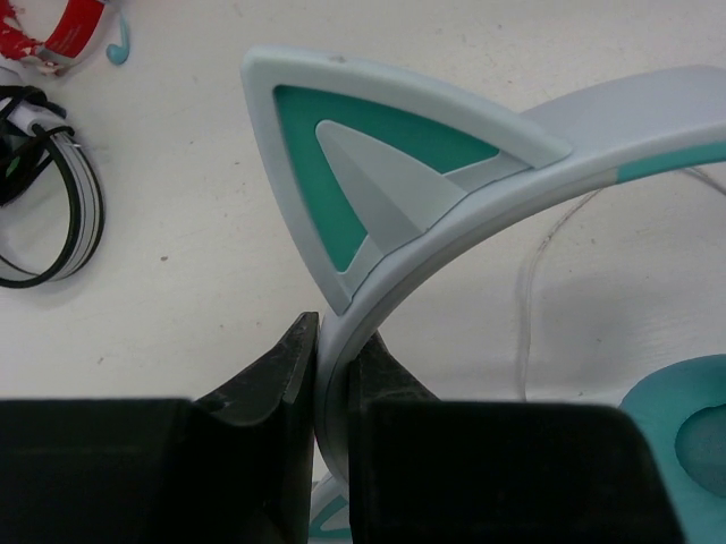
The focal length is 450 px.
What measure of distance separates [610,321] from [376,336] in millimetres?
237

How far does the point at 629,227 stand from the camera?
0.936ft

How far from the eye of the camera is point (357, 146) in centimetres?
7.6

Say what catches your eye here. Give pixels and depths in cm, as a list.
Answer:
- headband [635,130]: 7.0 cm

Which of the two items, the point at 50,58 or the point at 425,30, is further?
the point at 50,58

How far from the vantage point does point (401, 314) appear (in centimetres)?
33.0

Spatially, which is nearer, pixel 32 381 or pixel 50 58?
pixel 50 58

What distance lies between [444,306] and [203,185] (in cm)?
22.0

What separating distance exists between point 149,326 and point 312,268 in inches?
13.85

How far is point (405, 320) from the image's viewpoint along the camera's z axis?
0.33m

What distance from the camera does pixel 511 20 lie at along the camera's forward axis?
0.30m

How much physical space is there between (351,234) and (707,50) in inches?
12.27

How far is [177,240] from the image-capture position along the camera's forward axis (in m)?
0.38

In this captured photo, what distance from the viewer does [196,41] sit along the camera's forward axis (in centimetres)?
36.6

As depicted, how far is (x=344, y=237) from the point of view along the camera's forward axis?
8.7 cm

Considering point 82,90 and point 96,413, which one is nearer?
point 96,413

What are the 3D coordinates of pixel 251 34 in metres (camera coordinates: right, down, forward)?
(-0.082, -0.193, 0.353)

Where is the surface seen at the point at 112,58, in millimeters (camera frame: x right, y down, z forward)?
(-209, -189, 381)
